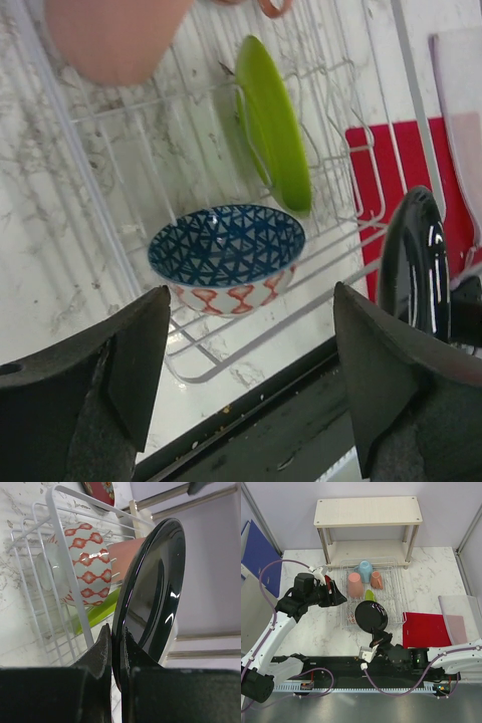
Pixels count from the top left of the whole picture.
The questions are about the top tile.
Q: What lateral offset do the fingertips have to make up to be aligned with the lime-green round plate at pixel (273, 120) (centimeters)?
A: 1.4 centimetres right or so.
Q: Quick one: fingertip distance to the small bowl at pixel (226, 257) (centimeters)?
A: 19.8 centimetres.
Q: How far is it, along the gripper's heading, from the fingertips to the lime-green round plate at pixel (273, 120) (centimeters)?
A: 14.8 centimetres forward.
